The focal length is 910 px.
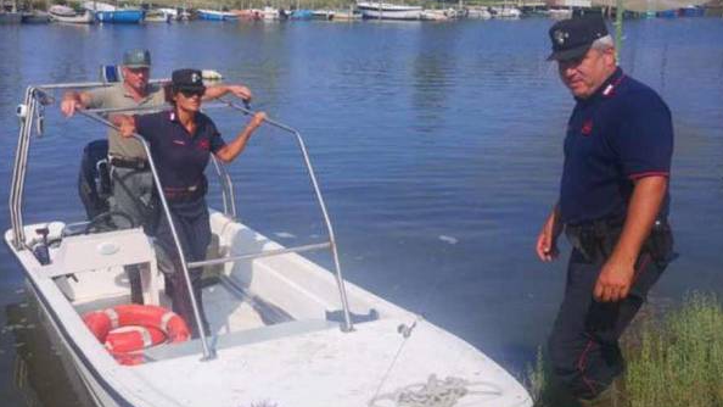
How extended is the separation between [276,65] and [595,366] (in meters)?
29.3

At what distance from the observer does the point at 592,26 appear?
387 centimetres

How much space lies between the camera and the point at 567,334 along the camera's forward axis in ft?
13.4

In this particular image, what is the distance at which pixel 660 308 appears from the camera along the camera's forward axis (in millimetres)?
7513

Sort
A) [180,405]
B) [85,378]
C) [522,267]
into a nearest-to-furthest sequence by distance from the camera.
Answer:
[180,405] < [85,378] < [522,267]

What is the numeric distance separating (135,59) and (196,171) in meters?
1.64

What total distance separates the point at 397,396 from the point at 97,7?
73.0 metres

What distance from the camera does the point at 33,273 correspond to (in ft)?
21.7

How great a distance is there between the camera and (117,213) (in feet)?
23.1

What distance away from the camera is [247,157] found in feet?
48.4

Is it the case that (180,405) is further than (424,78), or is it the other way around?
(424,78)

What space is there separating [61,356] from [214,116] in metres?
12.0

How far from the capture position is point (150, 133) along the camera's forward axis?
5.77 meters

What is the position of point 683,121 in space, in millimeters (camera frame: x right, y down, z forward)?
(6675, -1703, 18853)

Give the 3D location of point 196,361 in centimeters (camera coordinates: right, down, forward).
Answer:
(-86, 83, 476)

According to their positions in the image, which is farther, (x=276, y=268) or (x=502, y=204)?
(x=502, y=204)

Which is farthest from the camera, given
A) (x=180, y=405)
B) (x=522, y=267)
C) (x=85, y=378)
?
(x=522, y=267)

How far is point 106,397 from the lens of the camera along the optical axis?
16.2ft

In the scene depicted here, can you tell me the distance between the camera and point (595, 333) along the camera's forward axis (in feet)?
13.2

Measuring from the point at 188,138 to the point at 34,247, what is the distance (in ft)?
7.27

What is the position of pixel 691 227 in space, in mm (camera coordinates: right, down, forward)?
(3811, 274, 10472)

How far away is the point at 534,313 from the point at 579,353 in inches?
146
